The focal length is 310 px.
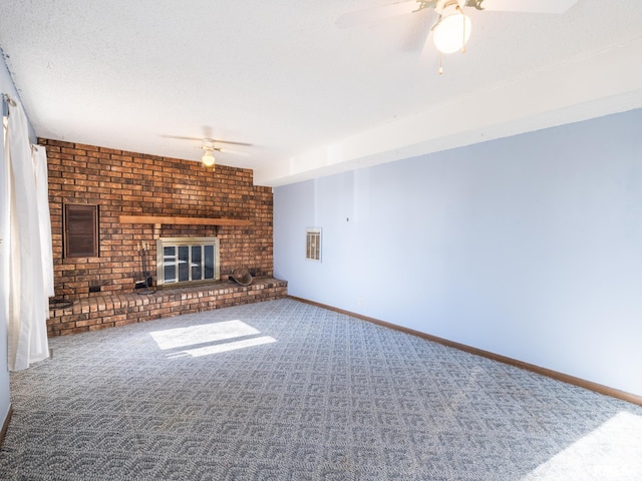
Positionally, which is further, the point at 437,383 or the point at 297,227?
the point at 297,227

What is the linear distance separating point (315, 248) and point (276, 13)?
381 centimetres

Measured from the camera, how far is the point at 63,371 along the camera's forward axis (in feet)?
9.16

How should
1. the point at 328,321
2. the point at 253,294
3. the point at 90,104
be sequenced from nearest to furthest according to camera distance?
the point at 90,104, the point at 328,321, the point at 253,294

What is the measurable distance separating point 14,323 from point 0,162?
3.65ft

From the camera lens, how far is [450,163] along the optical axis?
11.4 feet

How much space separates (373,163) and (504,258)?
1.98 metres

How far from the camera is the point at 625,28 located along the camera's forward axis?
183cm

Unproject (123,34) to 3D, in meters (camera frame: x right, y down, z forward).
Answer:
(-1.19, -1.24, 1.88)

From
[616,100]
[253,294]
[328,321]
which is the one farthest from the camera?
[253,294]

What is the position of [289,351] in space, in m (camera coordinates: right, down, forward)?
(-0.34, 1.19, 3.34)

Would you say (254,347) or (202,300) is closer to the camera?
(254,347)

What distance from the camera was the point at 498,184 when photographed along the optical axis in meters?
3.11

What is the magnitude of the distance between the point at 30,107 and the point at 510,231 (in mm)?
4758

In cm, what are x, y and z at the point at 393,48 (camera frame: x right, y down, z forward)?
(47, -124, 202)

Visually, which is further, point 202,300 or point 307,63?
point 202,300

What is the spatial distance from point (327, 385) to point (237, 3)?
268 cm

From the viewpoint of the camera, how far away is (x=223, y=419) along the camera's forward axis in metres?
2.12

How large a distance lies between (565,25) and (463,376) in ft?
8.67

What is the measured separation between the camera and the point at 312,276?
536 cm

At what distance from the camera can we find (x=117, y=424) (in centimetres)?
204

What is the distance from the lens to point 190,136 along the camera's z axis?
12.6 ft

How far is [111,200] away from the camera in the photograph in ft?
14.7
